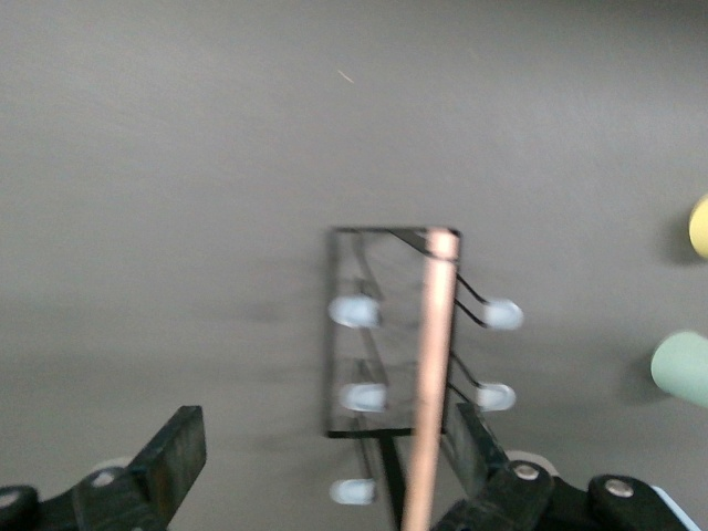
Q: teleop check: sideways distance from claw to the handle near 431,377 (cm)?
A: right: 5.5 centimeters
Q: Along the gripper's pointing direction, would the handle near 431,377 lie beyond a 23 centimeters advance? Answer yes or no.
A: no
